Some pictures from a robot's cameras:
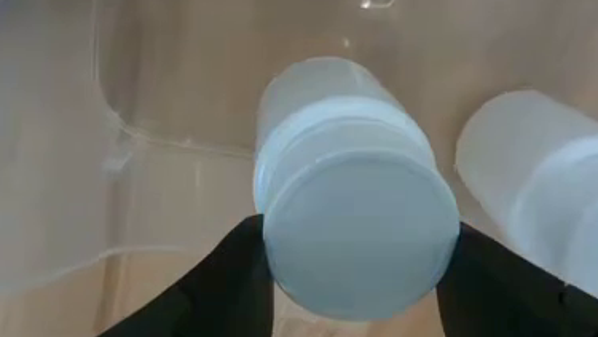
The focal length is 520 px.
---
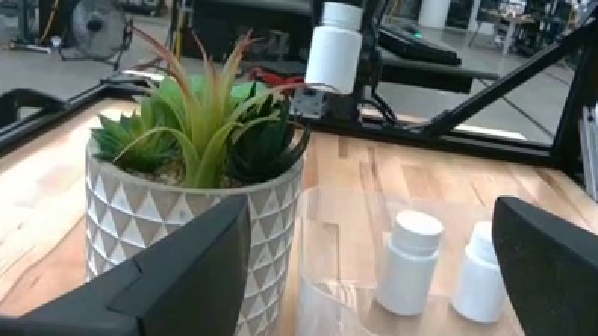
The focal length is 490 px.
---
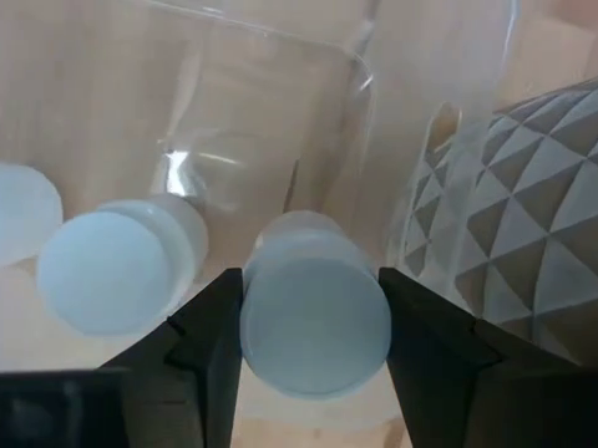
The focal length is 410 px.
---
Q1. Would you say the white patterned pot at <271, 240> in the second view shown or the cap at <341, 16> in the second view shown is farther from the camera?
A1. The cap.

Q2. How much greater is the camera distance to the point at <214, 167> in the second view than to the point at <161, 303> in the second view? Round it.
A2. 21 centimetres.

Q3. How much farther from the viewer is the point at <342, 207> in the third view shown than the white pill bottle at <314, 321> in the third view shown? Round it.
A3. 10 centimetres.

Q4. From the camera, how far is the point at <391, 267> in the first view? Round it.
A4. 9 centimetres.

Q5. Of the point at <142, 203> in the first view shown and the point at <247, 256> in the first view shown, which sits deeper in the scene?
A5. The point at <142, 203> in the first view shown.

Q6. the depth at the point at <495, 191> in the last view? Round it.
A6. 11 centimetres.

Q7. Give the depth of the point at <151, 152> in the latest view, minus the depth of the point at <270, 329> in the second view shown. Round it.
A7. -17 centimetres.

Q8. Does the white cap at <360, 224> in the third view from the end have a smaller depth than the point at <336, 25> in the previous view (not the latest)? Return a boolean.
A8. True

